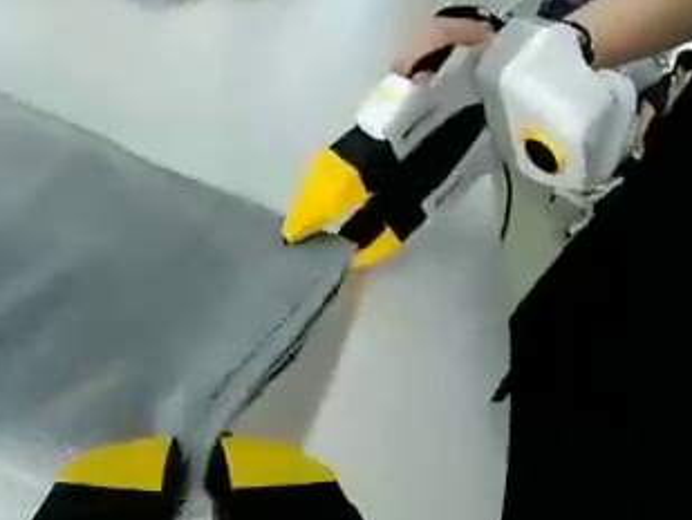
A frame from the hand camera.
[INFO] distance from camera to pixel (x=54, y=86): 29.1 centimeters
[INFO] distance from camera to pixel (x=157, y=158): 27.9 centimeters
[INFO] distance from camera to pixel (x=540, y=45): 20.1 centimeters
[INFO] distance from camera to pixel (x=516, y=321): 30.3 centimeters
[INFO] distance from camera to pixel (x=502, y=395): 26.0 centimeters
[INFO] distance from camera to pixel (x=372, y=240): 26.2 centimeters
